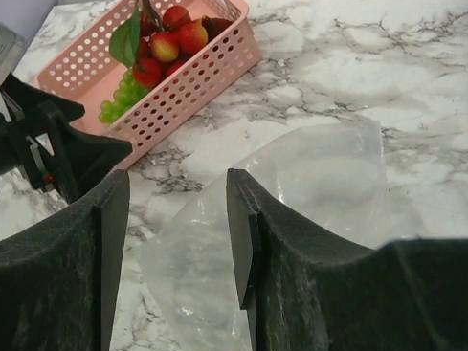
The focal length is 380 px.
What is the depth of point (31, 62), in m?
0.776
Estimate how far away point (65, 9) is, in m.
0.819
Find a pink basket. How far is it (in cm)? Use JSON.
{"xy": [83, 75], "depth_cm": 60.6}
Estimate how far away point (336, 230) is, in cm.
34.8
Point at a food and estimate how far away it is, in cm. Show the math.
Position in the image: (165, 43)
Opposite edges: (164, 32), (164, 61)
Apparent span = 61 - 32 = 29 px
Actual span ≈ 3.5 cm
Depth = focal length · actual span / apparent span = 380 · 3.5 / 29 = 45.9 cm
